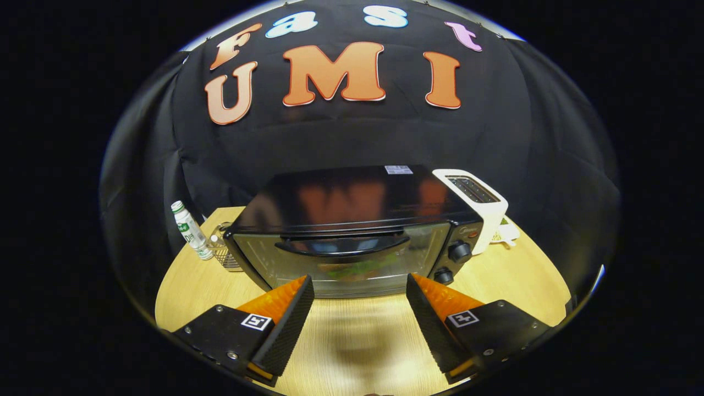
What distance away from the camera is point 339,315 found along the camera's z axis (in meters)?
0.243

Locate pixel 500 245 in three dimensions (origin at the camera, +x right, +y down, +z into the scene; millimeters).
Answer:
(374, 121, 348)

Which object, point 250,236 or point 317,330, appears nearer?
point 250,236

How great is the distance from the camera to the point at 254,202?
0.225 m

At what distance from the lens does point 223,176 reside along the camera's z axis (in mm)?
650

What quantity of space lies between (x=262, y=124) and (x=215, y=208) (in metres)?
0.568

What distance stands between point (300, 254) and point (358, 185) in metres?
0.141

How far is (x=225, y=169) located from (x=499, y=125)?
4.041 feet

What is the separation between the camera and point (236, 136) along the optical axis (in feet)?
1.784

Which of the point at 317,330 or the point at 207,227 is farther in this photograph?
the point at 207,227

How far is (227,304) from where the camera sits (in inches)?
9.07

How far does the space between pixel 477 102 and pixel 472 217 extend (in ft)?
2.218

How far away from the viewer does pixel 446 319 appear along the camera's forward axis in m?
0.067

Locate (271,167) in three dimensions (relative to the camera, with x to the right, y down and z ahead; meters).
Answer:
(-0.333, -0.168, 0.631)

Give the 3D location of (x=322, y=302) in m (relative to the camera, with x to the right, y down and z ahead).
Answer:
(-0.061, 0.193, 0.267)

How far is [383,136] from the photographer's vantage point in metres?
0.572

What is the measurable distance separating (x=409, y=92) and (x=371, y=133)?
0.733 ft

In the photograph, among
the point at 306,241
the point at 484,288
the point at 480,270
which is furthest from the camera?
the point at 480,270

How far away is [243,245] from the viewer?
6.87 inches

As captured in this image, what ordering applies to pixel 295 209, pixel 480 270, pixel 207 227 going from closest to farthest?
pixel 295 209
pixel 480 270
pixel 207 227

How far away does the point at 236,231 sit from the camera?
0.166 meters

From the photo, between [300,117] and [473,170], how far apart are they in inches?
28.69

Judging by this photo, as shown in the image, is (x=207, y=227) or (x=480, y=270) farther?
(x=207, y=227)
